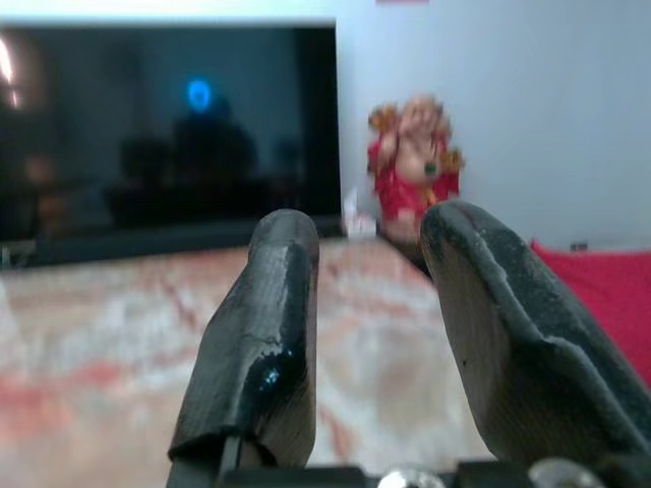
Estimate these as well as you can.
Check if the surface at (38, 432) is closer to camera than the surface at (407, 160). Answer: yes
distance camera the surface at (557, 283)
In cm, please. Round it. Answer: around 6 centimetres
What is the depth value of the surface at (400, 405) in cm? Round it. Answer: around 36 centimetres
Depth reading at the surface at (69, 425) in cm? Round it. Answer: around 35 centimetres
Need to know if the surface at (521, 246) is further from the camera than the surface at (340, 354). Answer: no
